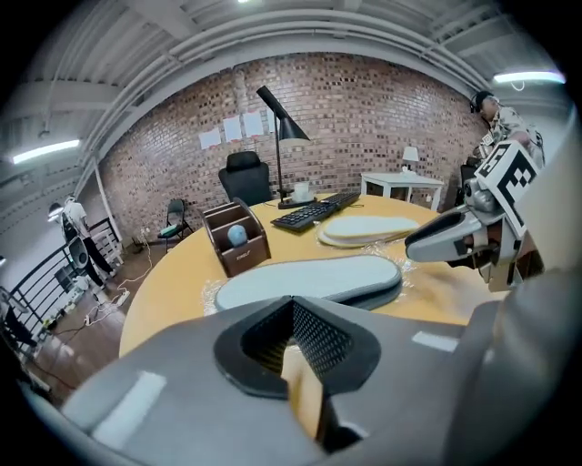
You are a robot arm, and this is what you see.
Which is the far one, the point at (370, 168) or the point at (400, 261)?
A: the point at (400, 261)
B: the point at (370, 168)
B
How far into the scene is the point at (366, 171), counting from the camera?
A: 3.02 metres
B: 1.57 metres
B
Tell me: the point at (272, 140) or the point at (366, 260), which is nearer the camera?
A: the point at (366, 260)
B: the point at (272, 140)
A
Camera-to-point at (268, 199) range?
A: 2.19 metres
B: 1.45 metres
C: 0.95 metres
B
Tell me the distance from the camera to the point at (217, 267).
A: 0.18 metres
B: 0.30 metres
B
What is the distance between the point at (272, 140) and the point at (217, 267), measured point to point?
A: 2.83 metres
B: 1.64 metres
B
